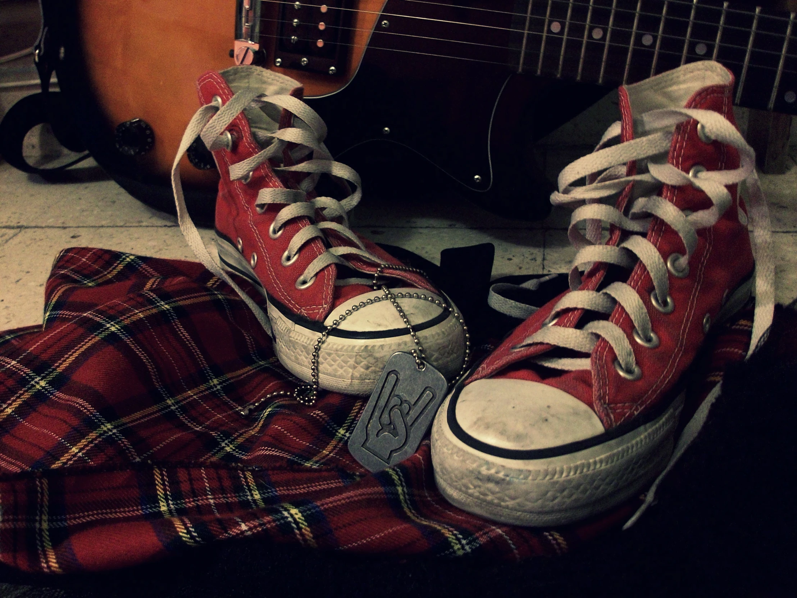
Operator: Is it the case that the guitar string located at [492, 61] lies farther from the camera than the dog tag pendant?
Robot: Yes.
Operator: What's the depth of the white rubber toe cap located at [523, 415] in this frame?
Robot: 406 mm.
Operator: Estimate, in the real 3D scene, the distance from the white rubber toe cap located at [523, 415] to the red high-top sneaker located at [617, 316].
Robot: 64 mm.
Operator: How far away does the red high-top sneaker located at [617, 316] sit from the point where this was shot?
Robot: 431 mm.
